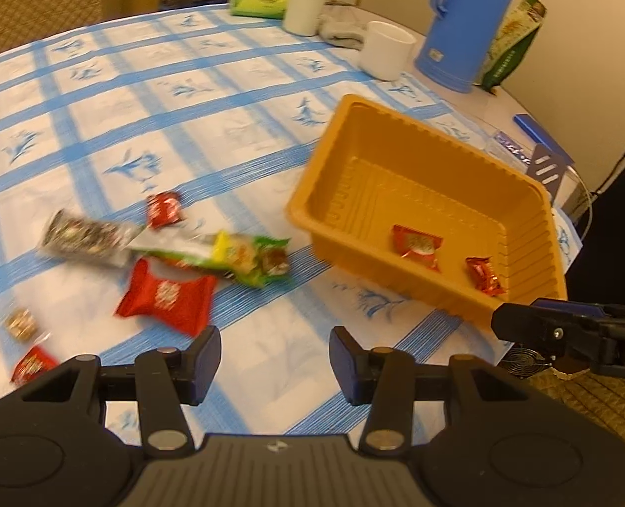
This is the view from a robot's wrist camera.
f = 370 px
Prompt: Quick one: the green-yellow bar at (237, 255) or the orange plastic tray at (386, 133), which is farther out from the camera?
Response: orange plastic tray

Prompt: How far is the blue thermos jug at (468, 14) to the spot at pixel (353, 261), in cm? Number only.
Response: 55.6

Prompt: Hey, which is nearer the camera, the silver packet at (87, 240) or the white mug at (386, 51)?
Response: silver packet

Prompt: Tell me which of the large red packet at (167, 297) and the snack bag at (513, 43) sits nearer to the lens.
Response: large red packet

